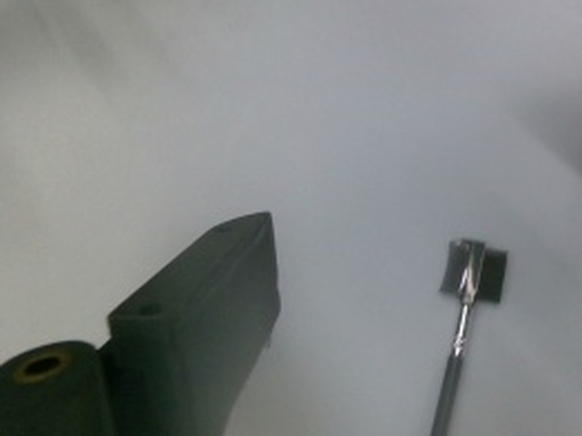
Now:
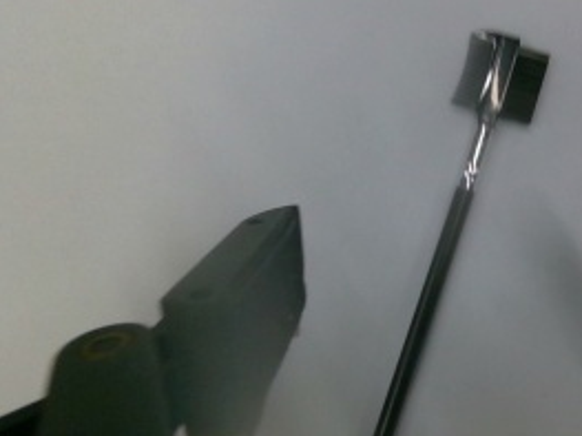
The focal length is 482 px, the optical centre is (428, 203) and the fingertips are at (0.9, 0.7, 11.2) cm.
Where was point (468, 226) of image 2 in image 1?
[462, 384]
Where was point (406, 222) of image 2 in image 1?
[409, 388]
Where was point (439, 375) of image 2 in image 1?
out of view
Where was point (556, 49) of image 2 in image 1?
[512, 249]
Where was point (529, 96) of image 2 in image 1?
[497, 282]
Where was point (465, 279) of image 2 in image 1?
[466, 422]
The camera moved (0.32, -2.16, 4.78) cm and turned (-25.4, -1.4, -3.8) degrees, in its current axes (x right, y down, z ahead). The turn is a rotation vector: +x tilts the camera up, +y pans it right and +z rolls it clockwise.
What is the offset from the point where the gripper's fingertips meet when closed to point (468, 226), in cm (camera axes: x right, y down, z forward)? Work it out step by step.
In image 1: (462, 384)
Lens distortion: small
With the camera's turn undone = (462, 384) rotated by (25.4, 1.4, 3.8) degrees = (467, 165)
Parallax in y = 165 - 226 = -61 px
Pixels from centre = 165 - 203 = -38 px
Depth = (focal length * move down - pixels from centre * move ahead) / parallax = (482 * (-2.16) - (-38) * 4.78) / (-61) = (-1041.12 - (-181.64)) / (-61) = -859.48 / (-61) = 14.1 cm
Right of the camera = (x - centre x) * depth / focal length = (468 - 428) * 14.1 / 482 = 1.2 cm
Down from the camera = (y - centre y) * depth / focal length = (226 - 203) * 14.1 / 482 = 0.7 cm
Offset = (right, down, depth) - fingertips = (1.2, 0.7, 14.1) - (0.9, 0.7, 11.2) = (0.3, 0.0, 2.9) cm
Would the fingertips close on that exact spot? no
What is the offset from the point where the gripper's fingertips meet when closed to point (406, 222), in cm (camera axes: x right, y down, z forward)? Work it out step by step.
In image 1: (409, 388)
Lens distortion: small
With the camera's turn undone = (409, 388) rotated by (25.4, 1.4, 3.8) degrees = (417, 165)
Parallax in y = 165 - 222 = -57 px
Pixels from centre = 165 - 203 = -38 px
Depth = (focal length * move down - pixels from centre * move ahead) / parallax = (482 * (-2.16) - (-38) * 4.78) / (-57) = (-1041.12 - (-181.64)) / (-57) = -859.48 / (-57) = 15.1 cm
Right of the camera = (x - centre x) * depth / focal length = (406 - 428) * 15.1 / 482 = -0.7 cm
Down from the camera = (y - centre y) * depth / focal length = (222 - 203) * 15.1 / 482 = 0.6 cm
Offset = (right, down, depth) - fingertips = (-0.7, 0.6, 15.1) - (0.9, 0.7, 11.2) = (-1.6, -0.1, 3.9) cm
Would the fingertips close on that exact spot? no
